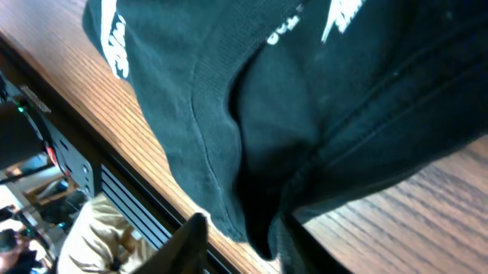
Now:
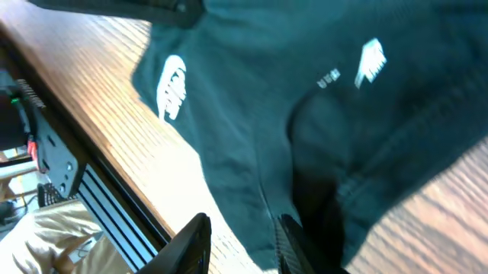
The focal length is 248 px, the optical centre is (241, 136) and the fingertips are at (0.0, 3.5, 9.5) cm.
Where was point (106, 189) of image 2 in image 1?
[123, 187]
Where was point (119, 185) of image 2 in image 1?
[136, 181]
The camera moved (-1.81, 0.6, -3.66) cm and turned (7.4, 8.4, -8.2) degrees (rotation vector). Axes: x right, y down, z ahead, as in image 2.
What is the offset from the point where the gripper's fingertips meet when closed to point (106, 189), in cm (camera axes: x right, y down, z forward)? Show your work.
In image 1: (123, 187)
Lens distortion: small
Corrected for the turn = (123, 187) rotated by (-7.4, -8.4, 8.2) degrees = (60, 205)
Shift in x = 60 - 106 = -46 px
Pixels from centre = 60 - 241 = -181 px
Depth = (focal length * move right - pixels from centre * move ahead) / shift = (248 * (-1.81) - (-181) * (-3.66)) / (-46) = (-448.88 - 662.46) / (-46) = -1111.34 / (-46) = 24.2 cm
Right of the camera: about -13.4 cm
Down from the camera: about 5.2 cm
From the fingertips = (right, down, depth) - fingertips = (-13.4, 5.2, 24.2) - (0.0, 3.5, 9.5) = (-13.4, 1.7, 14.7) cm
Would the fingertips close on that exact spot? no
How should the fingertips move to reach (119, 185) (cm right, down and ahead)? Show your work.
In image 1: (136, 181)
Lens distortion: small
Corrected for the turn = (136, 181) rotated by (-7.4, -8.4, 8.2) degrees = (77, 200)
Shift in x = 77 - 119 = -42 px
Pixels from centre = 77 - 241 = -164 px
Depth = (focal length * move right - pixels from centre * move ahead) / shift = (248 * (-1.81) - (-164) * (-3.66)) / (-42) = (-448.88 - 600.24) / (-42) = -1049.12 / (-42) = 25.0 cm
Right of the camera = (x - centre x) * depth / focal length = (119 - 241) * 25.0 / 248 = -12.3 cm
Down from the camera = (y - centre y) * depth / focal length = (185 - 136) * 25.0 / 248 = 4.9 cm
From the fingertips = (right, down, depth) - fingertips = (-12.3, 4.9, 25.0) - (0.0, 3.5, 9.5) = (-12.3, 1.4, 15.5) cm
Would the fingertips close on that exact spot? no
